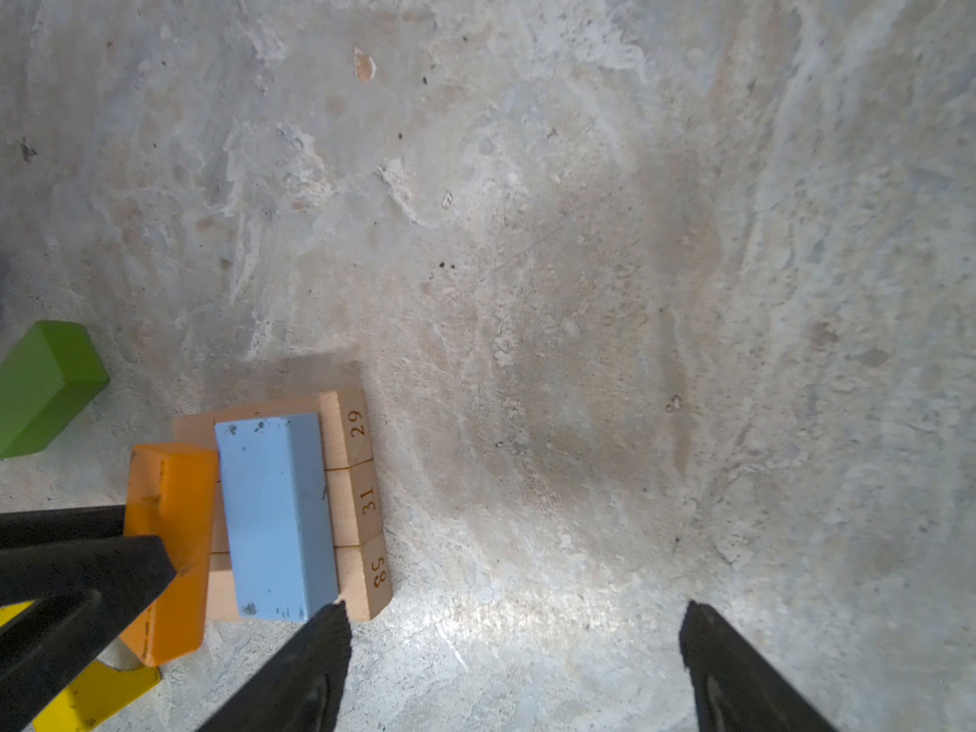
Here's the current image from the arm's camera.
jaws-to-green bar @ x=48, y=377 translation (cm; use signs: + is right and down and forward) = (-19.2, -1.6, +9.6)
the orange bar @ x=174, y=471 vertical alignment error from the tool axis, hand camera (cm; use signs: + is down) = -0.9
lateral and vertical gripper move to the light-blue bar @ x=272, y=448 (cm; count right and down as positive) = (-7.3, -1.6)
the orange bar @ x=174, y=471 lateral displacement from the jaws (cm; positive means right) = -10.5
